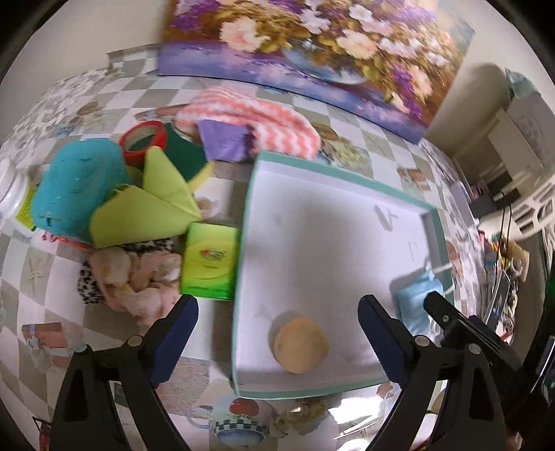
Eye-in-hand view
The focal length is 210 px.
closer to camera: the pink striped towel at pixel (257, 118) or the red tape roll at pixel (143, 141)? Answer: red tape roll
The surface at (391, 185): more than 10 cm from the lens or not? Return a boolean. Answer: True
Next: the round tan sponge at pixel (300, 345) or the blue face mask at pixel (415, 305), which is closer to the camera? Answer: round tan sponge
Between the surface at (352, 297) and the surface at (318, 62), how much farther out is the latter (cm)? Just the number. Answer: 7.2
Of the surface at (270, 83) and the surface at (109, 308), which lies nearer to the camera? Answer: surface at (109, 308)
Estimate how far from the lens the surface at (288, 83) is. (in cm) Just the number. Answer: 31.6
